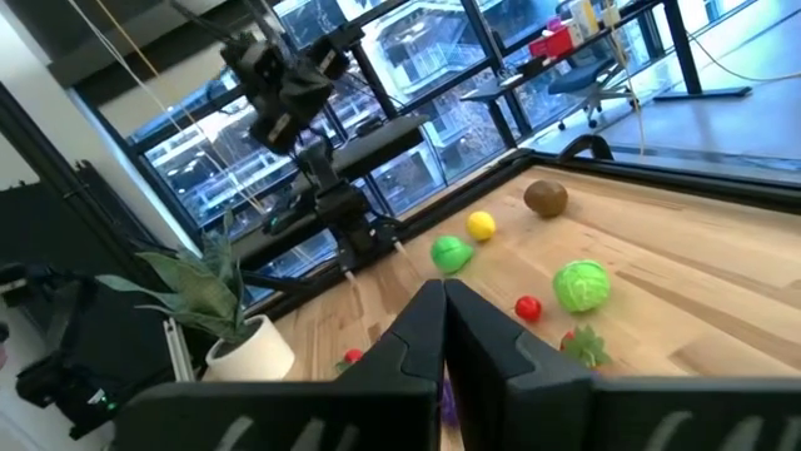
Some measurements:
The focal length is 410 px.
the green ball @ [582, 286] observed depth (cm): 36
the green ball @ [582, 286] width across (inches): 2
